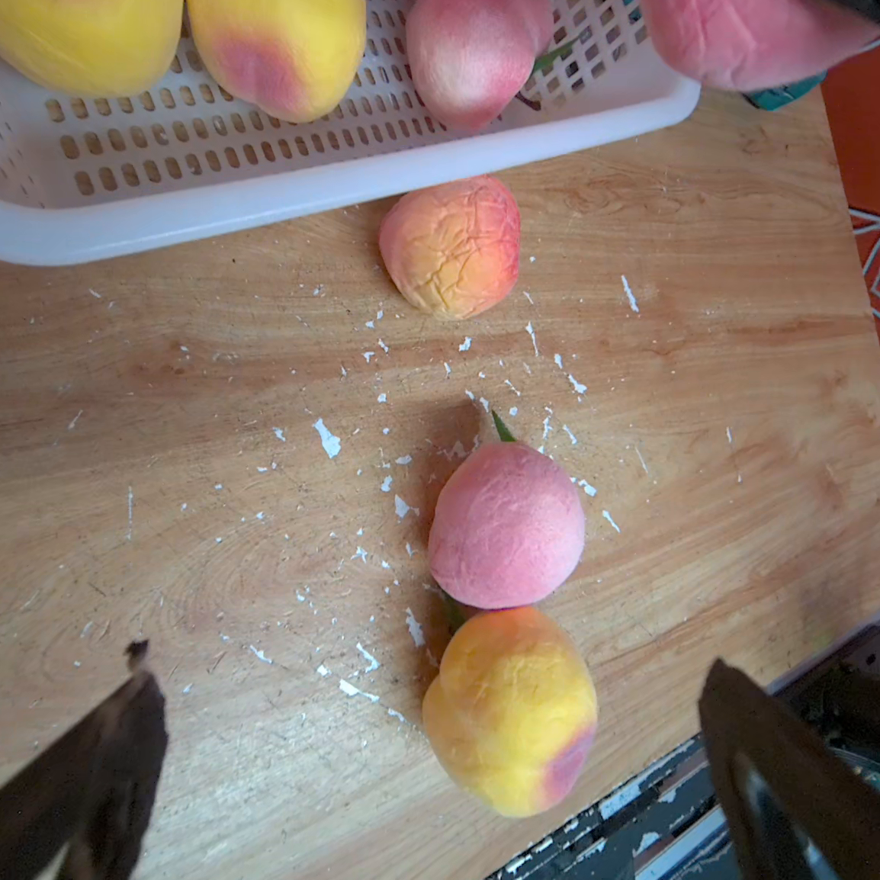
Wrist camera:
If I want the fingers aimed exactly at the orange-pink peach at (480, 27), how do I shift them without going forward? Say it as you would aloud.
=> right three centimetres / up thirteen centimetres
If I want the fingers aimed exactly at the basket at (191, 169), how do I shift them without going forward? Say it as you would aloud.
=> left eleven centimetres / up seven centimetres
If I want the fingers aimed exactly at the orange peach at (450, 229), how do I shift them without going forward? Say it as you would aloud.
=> right two centimetres / up five centimetres
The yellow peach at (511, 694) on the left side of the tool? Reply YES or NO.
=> NO
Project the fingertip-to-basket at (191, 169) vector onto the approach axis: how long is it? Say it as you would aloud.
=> twenty-one centimetres
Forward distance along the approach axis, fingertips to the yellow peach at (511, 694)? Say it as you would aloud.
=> eight centimetres
